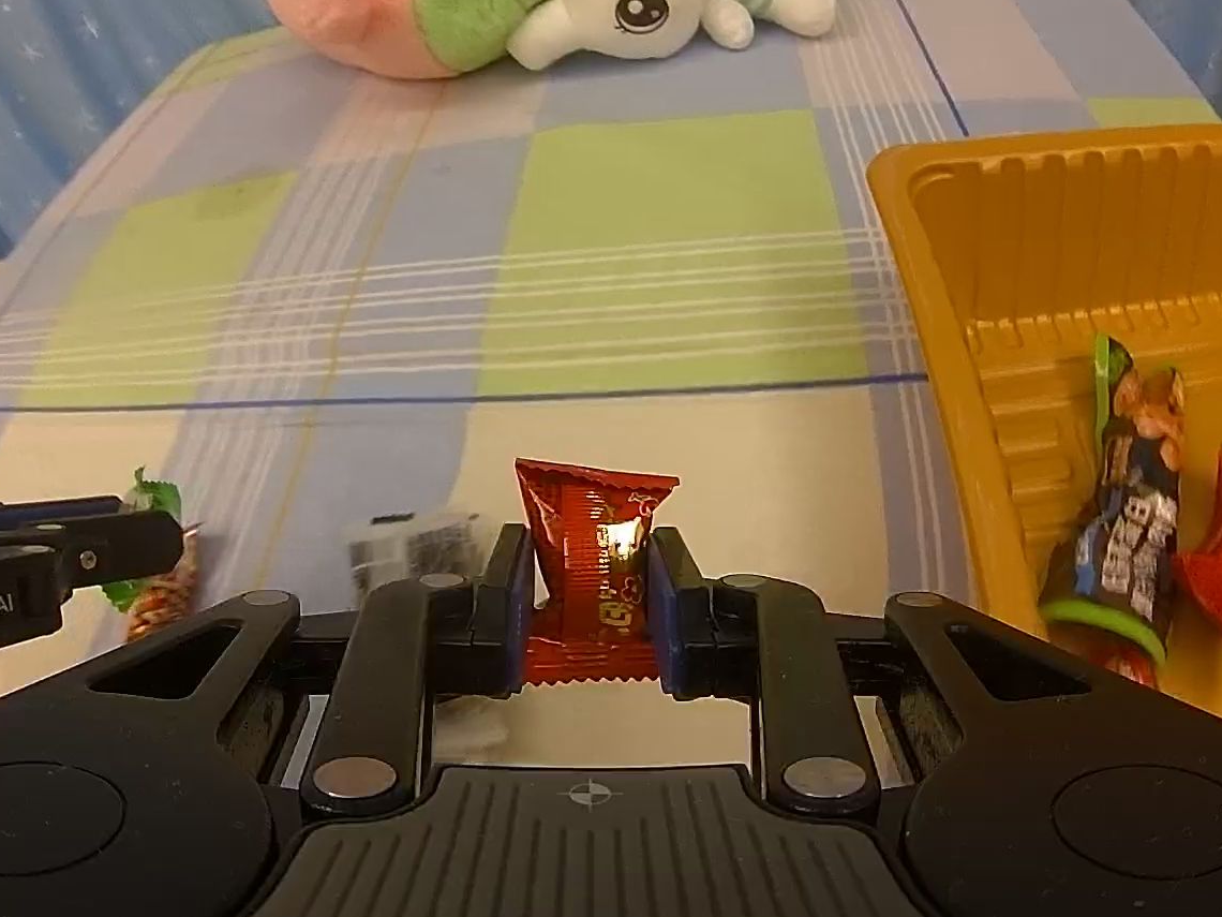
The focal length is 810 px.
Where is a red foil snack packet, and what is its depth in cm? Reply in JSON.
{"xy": [594, 557], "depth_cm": 14.1}
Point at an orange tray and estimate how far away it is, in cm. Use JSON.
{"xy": [935, 299], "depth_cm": 20.6}
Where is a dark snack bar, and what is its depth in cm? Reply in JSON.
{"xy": [1128, 514], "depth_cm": 19.1}
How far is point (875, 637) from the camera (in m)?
0.086
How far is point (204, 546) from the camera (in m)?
0.292
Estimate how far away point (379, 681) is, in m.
0.072
